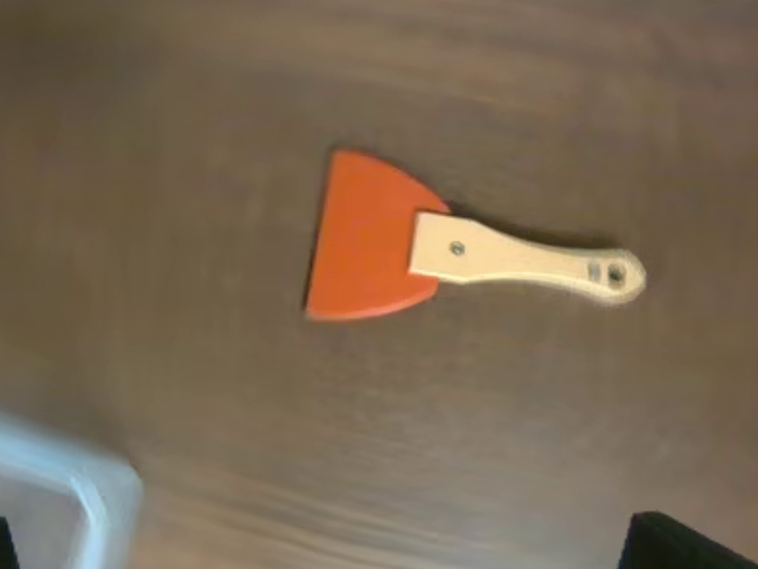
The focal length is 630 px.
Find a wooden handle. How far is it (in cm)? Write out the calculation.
Position in the image: (465, 253)
Edges: (415, 242), (642, 286)
Apparent size = √((642 − 415)² + (286 − 242)²) = 231 px
True size ≈ 13.1 cm
Distance from the camera = focal length × true size / apparent size = 630 × 13.1 / 231 = 35.7 cm
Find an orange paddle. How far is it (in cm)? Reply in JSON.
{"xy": [394, 247], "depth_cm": 35.4}
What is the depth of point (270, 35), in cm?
37.7
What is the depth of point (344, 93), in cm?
37.3
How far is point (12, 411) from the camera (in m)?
0.358
